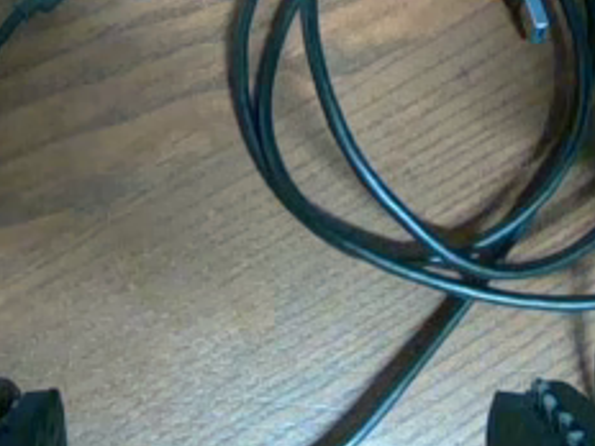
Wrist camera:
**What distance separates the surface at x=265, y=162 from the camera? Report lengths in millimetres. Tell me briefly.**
About 246 millimetres from the camera.

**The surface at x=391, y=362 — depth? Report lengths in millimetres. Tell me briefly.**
Around 245 millimetres.

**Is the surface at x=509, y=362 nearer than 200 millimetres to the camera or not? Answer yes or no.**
No.

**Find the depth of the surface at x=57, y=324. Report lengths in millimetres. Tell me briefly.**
Looks like 232 millimetres.

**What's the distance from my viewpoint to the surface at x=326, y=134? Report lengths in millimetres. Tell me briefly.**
The camera is 253 millimetres from the surface at x=326, y=134.

